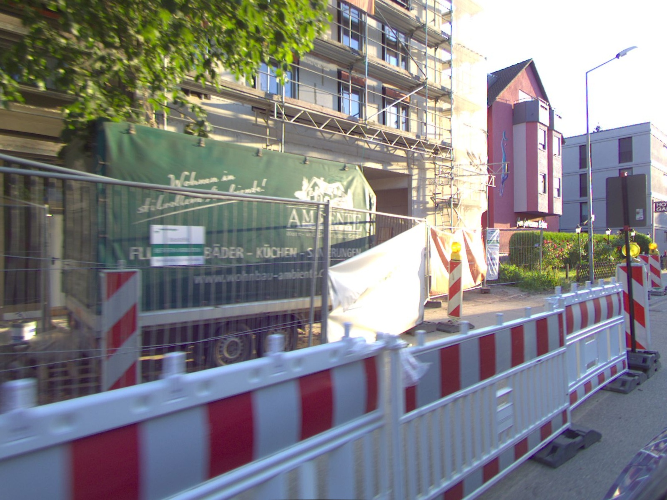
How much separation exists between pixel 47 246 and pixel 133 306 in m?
2.54

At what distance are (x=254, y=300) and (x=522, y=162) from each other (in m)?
26.2

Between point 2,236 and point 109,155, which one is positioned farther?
point 2,236

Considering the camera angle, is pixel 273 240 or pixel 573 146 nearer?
pixel 273 240

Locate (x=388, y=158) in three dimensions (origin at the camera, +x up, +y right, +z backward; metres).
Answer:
(3.19, 1.98, -15.08)

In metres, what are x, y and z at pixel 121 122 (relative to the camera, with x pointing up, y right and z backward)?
(1.18, -2.03, -3.89)

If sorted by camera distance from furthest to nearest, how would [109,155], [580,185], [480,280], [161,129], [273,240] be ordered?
[580,185] → [480,280] → [273,240] → [161,129] → [109,155]

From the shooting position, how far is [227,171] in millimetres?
4619

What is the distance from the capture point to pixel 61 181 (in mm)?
2623

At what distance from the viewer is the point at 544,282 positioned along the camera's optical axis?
46.6 ft

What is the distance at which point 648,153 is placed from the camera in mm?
39866

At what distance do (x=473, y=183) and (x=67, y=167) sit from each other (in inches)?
625

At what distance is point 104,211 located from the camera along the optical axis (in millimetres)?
3757

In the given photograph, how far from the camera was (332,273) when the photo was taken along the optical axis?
4.68m

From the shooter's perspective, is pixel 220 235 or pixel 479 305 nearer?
pixel 220 235

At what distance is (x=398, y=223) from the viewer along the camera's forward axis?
18151 mm

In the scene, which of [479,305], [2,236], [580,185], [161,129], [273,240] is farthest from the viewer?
[580,185]

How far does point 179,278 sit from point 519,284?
12.5m

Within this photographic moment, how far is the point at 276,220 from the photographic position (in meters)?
5.04

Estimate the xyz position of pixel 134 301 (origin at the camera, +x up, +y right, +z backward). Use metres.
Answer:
(-0.47, -1.92, -3.93)

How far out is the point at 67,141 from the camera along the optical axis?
3872 mm

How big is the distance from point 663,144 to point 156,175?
5212 centimetres

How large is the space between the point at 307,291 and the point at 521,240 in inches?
784
